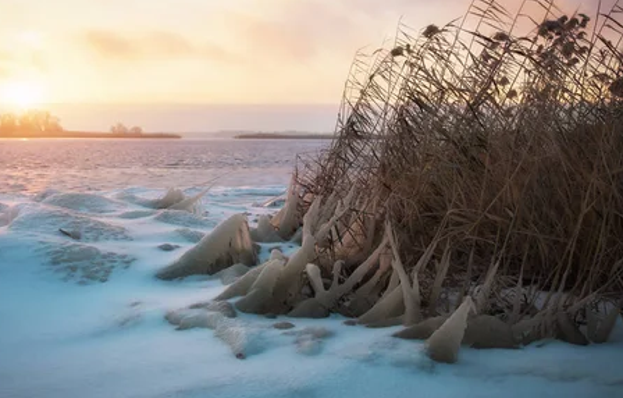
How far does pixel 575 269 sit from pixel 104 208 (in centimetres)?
352

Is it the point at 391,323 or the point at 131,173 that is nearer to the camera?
the point at 391,323

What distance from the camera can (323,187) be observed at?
11.2ft

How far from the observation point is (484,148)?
2.27 m

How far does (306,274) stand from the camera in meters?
2.06

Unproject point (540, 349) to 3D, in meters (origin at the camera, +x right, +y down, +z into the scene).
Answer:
(0.69, 0.45, 1.51)

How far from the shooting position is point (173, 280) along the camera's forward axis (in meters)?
2.38

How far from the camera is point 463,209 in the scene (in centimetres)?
204

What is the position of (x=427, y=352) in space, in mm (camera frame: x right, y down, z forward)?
(341, 454, 1468)

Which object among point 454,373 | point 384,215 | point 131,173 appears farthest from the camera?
point 131,173

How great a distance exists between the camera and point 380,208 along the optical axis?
7.74 feet

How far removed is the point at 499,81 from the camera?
252 cm

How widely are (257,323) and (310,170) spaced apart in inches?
94.4

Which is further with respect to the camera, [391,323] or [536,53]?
[536,53]

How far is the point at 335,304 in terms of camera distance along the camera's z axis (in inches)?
75.7

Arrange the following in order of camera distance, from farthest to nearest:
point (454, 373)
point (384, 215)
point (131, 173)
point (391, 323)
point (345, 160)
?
point (131, 173) → point (345, 160) → point (384, 215) → point (391, 323) → point (454, 373)

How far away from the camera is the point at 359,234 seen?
7.72 feet

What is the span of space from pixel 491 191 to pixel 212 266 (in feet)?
4.60

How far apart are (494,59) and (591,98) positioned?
1.58 ft

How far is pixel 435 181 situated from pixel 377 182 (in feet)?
1.06

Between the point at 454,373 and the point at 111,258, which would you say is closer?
the point at 454,373

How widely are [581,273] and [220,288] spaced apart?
4.79 feet

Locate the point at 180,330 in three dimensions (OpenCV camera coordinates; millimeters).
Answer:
(-477, 475, 1744)
